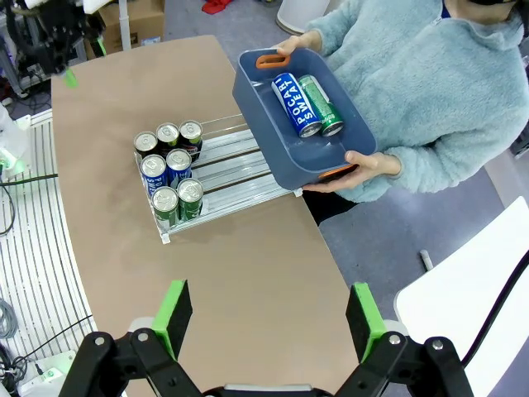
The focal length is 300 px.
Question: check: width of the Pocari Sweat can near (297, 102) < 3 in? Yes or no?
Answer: yes

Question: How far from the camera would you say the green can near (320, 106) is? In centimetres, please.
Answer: about 56.6 cm

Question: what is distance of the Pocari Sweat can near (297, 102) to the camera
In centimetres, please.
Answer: about 55.7 cm

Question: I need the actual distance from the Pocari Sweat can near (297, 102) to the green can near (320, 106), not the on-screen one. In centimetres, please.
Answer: about 4.8 cm

